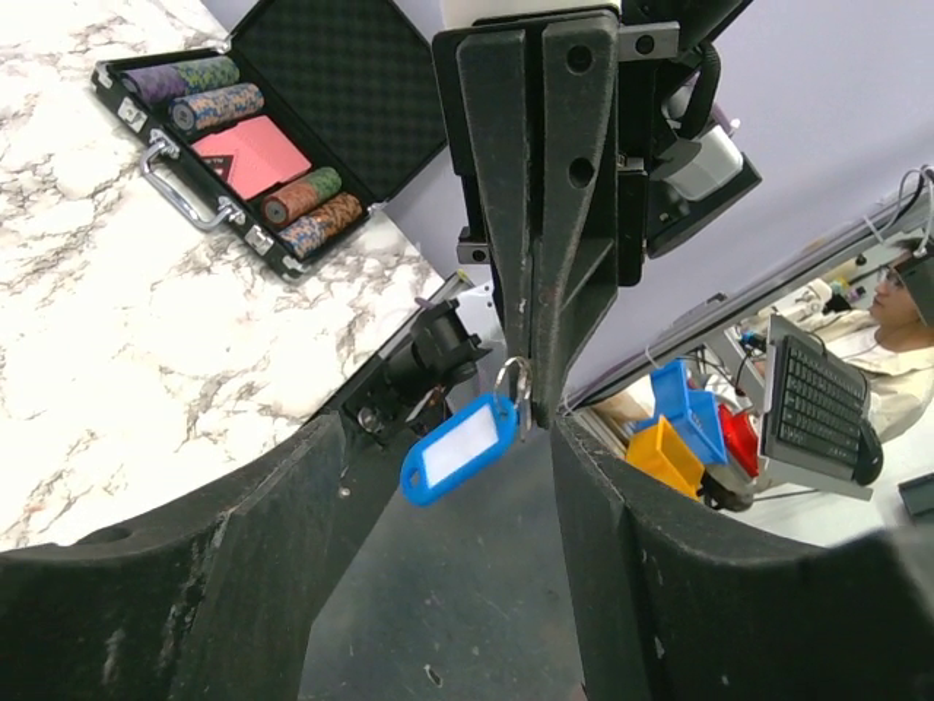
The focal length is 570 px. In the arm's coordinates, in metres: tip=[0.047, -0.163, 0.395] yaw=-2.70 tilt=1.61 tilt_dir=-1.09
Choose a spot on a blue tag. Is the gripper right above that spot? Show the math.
Blue tag: at (477, 434)
Going straight down, the gripper lands at: (39, 693)
Error right in the image ≈ 0.016 m
Error up in the image ≈ 0.009 m
Image right, in the arm's axes = (cos(yaw), sin(yaw)) = (cos(-2.70), sin(-2.70)) = (-0.904, -0.427)
Image up, in the arm's axes = (-sin(yaw), cos(yaw)) = (0.427, -0.904)
Move = error right · image right + error up · image up = 0.016 · (-0.904, -0.427) + 0.009 · (0.427, -0.904) = (-0.011, -0.015) m
Target = tip + move = (0.047, -0.163) + (-0.011, -0.015) = (0.036, -0.178) m
Length of the move = √((-0.011)² + (-0.015)²) = 0.019 m
Lined up (within 0.02 m)? 0.019 < 0.02, so yes
